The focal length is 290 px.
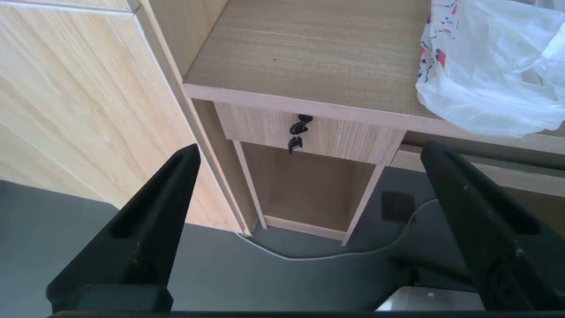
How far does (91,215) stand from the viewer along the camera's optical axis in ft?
3.75

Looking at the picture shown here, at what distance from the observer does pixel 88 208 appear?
1.16 metres

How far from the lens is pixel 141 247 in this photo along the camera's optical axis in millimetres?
80

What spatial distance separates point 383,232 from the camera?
1011mm

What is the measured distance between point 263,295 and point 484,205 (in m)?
0.94

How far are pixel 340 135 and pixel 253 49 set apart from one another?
0.19 metres

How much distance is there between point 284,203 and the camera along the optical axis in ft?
3.10

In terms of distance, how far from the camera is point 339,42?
43.8 centimetres

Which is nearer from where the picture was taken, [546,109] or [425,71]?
[546,109]

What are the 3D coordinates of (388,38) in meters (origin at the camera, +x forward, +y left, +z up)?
(0.439, -0.164, 0.192)

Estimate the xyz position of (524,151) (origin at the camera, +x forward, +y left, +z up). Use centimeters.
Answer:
(41.2, -34.9, 1.9)

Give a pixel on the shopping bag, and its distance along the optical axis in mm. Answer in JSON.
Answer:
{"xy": [494, 61], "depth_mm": 260}

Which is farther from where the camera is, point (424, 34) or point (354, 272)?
point (354, 272)

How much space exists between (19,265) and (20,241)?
0.317 ft

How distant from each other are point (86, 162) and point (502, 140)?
836mm

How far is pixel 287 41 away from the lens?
1.449 ft

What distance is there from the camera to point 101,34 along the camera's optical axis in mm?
342

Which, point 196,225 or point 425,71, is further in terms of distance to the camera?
point 196,225
